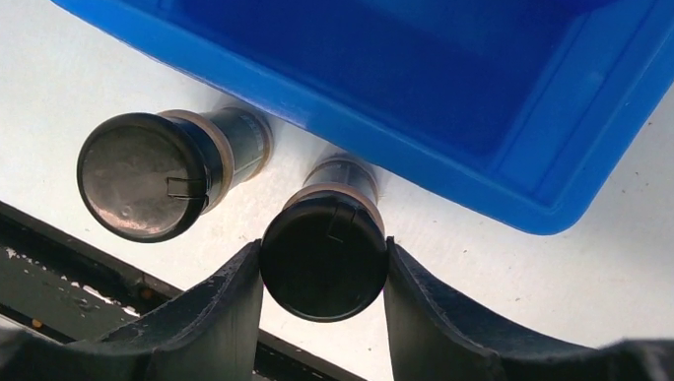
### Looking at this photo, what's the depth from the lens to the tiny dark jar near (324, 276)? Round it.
5in.

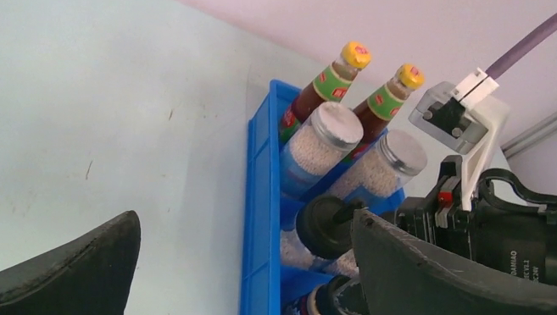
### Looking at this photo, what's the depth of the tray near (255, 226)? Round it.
16in.

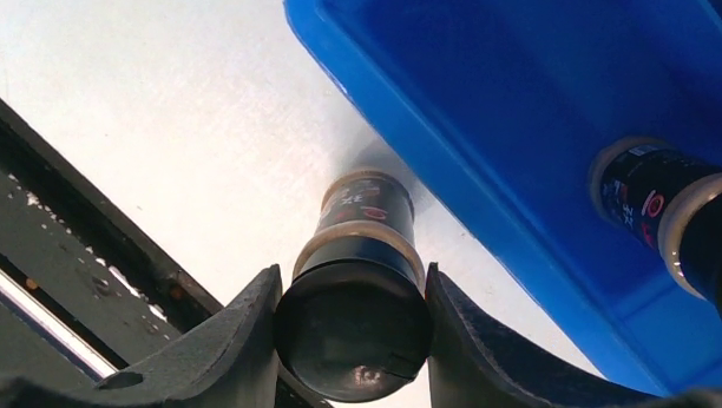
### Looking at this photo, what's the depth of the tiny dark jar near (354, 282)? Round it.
5in.

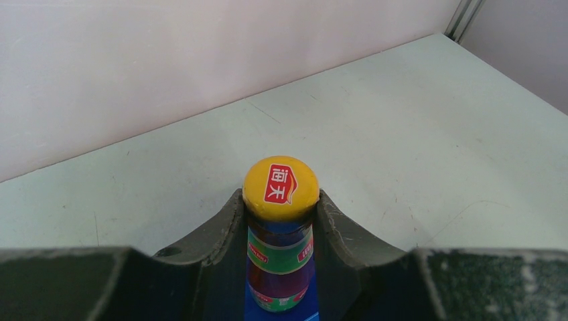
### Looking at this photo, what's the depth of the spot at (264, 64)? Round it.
17in.

